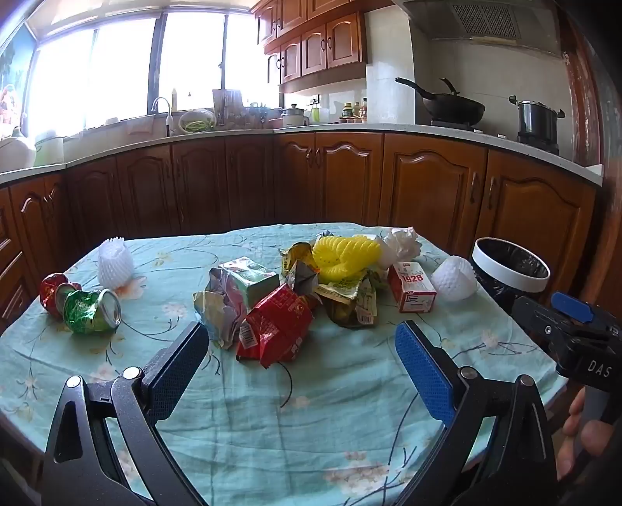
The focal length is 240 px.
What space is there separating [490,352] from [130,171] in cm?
161.6

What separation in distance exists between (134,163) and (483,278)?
160.8 centimetres

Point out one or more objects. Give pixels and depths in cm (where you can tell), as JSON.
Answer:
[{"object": "red snack wrapper", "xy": [278, 331], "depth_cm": 20.7}, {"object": "table", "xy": [272, 428], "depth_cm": 15.0}, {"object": "crushed green can", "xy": [91, 311]}, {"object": "crushed red can", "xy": [53, 292]}, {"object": "yellow foam net", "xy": [346, 253]}, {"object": "crumpled paper", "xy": [218, 308], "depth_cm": 22.7}]

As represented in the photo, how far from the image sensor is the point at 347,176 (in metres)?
1.14

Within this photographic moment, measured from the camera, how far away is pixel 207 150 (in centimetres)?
132.6

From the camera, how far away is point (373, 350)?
0.23 meters

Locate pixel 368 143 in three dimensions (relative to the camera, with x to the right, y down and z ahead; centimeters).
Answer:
(31.4, -50.8, 97.2)

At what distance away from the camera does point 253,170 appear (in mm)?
1563

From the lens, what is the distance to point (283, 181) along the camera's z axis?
158.8 cm

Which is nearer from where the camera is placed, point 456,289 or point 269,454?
point 269,454

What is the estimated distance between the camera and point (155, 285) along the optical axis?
33.0 cm

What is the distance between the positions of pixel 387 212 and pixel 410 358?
101.0cm

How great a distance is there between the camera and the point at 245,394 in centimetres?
17.6

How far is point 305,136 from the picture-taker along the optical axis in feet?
4.23

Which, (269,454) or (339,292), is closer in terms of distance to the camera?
(269,454)

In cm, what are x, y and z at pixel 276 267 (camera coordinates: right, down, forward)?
(-3.8, 1.8, 38.8)

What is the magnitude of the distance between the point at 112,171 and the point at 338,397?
1517 mm

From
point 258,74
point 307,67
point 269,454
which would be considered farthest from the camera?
point 258,74
